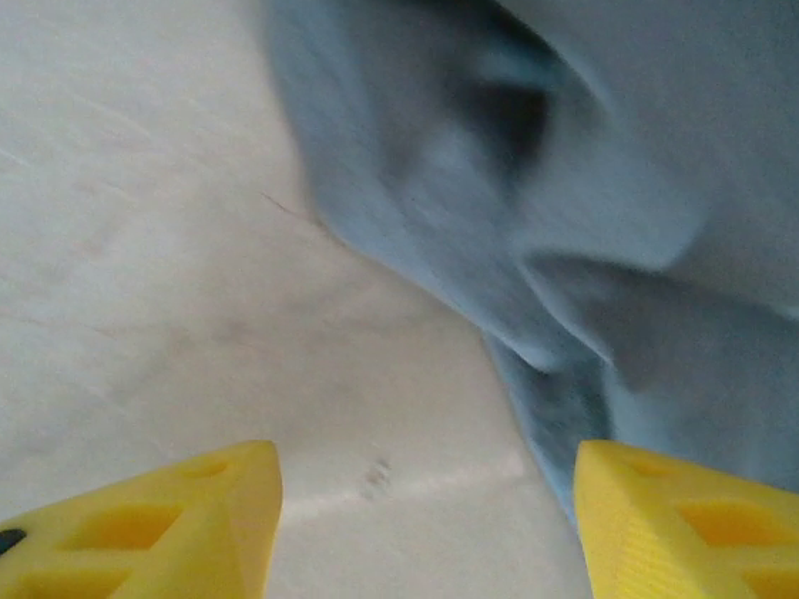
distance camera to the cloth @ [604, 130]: 0.114 metres
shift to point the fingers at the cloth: 0.037 metres to the right; 0.046 metres up
